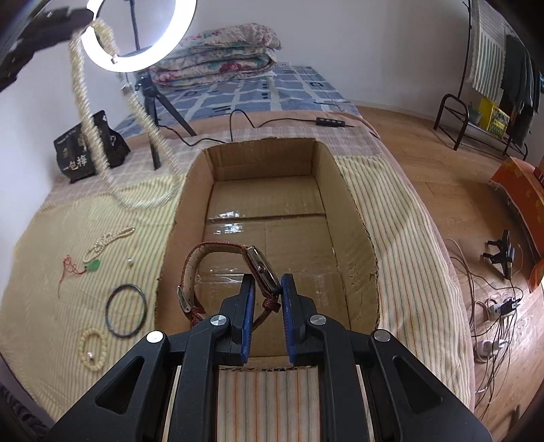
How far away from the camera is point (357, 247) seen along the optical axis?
7.14 inches

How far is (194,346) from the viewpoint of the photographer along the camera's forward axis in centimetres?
6.0

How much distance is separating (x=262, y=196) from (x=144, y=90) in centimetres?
33.7

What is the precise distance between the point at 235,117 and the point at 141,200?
0.324 m

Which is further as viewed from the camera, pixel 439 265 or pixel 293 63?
pixel 293 63

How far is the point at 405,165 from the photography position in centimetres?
86.9

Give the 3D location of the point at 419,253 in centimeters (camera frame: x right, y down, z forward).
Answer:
(19.2, 3.5, 21.5)

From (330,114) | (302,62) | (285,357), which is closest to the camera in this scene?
(285,357)

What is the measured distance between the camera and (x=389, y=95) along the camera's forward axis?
125.9 cm

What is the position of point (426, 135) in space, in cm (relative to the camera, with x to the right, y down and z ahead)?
(116.4, -66.4, 110.5)

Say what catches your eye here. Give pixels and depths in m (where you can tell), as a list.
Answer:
- red-strapped wristwatch (262, 269): 0.110 m
- open cardboard box (360, 244): 0.175 m
- bead bracelet (92, 350)
- long bead necklace (150, 132)
- bed (401, 210): 0.255 m
- dark bangle (126, 310)

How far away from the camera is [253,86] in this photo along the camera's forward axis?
772 mm

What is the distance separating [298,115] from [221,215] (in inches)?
14.22

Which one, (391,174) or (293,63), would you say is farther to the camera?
(293,63)

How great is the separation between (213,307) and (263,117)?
0.454m

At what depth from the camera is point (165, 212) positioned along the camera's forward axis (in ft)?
0.944

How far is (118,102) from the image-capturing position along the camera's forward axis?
0.695 meters

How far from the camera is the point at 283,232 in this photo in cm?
24.8
